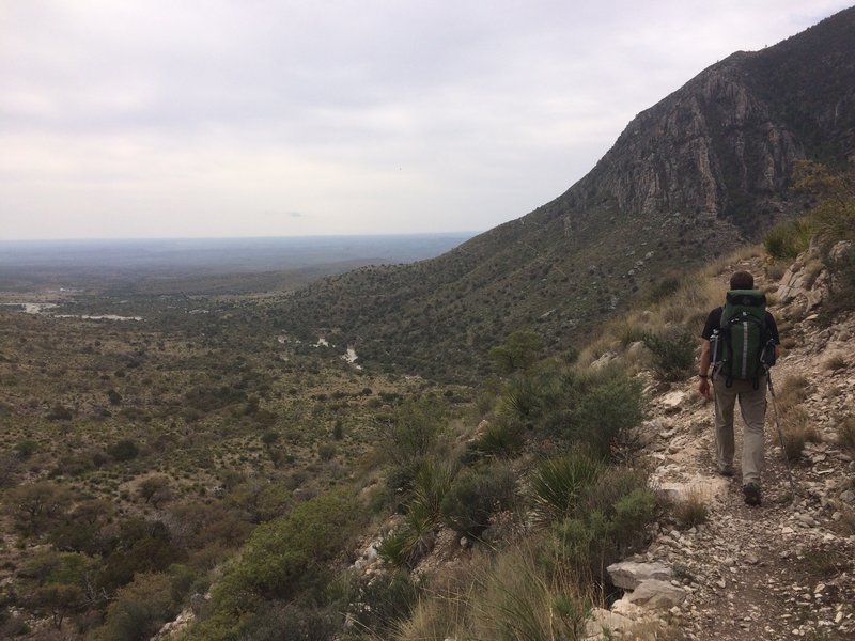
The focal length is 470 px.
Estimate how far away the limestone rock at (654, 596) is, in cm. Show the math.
Opposite edges: (632, 590), (684, 599)
True size ~ 34.3 cm
Size in the image = sqrt((684 - 632)**2 + (599 - 590)**2) = 53 px
Depth = focal length * true size / size in the image = 470 * 34.3 / 53 = 304.2 cm
